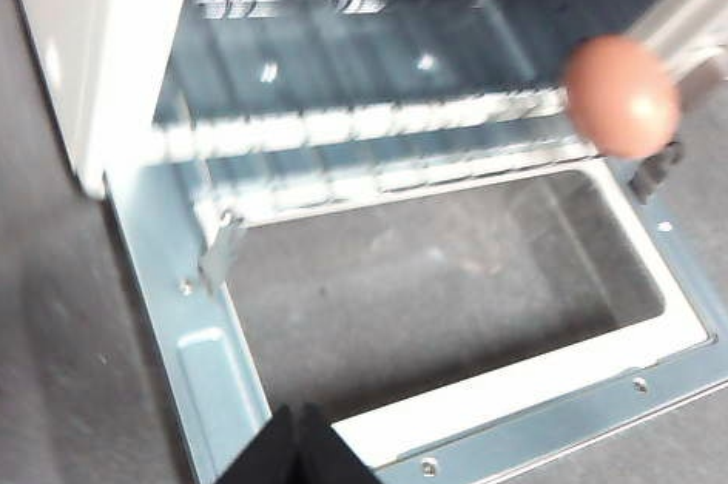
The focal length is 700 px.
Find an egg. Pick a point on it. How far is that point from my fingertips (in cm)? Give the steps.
Where the fingertips would meet: pixel (304, 423), depth ≈ 12.3 cm
Egg: pixel (623, 100), depth ≈ 31.9 cm
Ahead = object depth - fingertip depth = 31.9 - 12.3 = 19.6 cm
Right of the fingertips ≈ 14.6 cm
Down from the fingertips ≈ -10.0 cm
Straight-line distance = √(ahead² + right² + down²) = √(19.6² + 14.6² + (-10.0)²) = 26.4 cm
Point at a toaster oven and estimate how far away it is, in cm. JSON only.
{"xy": [303, 77], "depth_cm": 39.0}
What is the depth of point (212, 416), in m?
0.252
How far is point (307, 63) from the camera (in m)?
0.396
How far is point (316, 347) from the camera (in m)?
0.325
